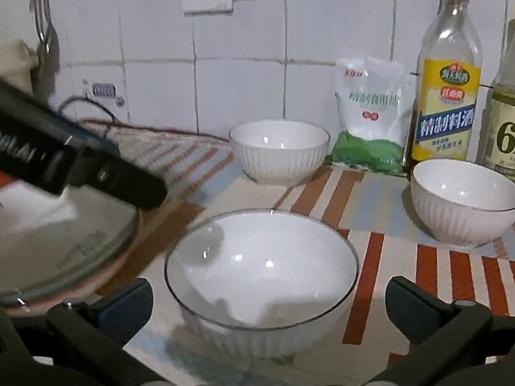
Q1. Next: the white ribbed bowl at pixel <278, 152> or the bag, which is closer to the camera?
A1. the white ribbed bowl

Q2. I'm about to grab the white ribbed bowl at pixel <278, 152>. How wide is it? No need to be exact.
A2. 11cm

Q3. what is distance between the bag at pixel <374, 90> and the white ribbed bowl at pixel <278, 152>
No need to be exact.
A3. 18cm

